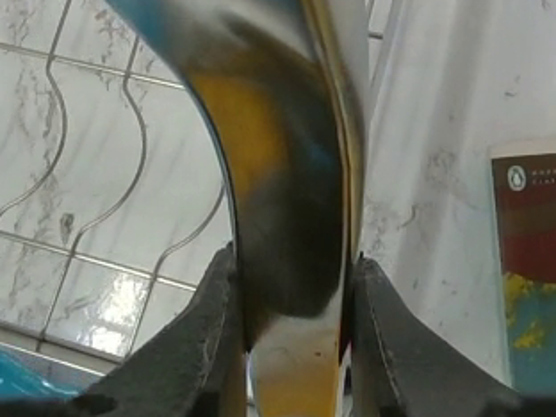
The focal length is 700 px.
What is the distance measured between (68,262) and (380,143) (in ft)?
0.536

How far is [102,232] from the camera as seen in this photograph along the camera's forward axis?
0.349m

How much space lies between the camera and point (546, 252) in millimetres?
289

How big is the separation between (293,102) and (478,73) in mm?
262

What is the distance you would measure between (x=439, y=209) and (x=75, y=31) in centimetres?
20.9

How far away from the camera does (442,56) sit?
33.3 centimetres

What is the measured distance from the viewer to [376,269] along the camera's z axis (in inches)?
5.33

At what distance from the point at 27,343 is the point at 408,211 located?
19.4 cm

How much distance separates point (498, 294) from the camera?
1.020 feet

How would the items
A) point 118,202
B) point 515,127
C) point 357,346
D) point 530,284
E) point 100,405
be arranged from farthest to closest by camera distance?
point 118,202 > point 515,127 > point 530,284 > point 357,346 > point 100,405

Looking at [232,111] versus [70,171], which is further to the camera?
[70,171]

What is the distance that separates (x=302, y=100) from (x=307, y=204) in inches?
0.82

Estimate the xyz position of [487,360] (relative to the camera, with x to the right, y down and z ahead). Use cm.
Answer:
(9.4, 6.8, 30.8)

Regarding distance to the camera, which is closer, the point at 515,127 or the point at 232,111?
the point at 232,111

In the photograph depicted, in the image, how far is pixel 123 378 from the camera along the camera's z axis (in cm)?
8.7

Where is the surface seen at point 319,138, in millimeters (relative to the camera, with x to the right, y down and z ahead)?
(6, -10, 96)

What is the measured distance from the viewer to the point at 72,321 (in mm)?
345

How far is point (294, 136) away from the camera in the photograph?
95 millimetres

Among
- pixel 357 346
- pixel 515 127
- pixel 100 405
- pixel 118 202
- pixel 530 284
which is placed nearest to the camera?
pixel 100 405

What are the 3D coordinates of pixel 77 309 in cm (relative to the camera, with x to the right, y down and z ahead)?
(-9.6, 4.8, 34.5)

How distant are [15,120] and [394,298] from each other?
0.300 m

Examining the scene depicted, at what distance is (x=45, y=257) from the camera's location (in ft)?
1.155
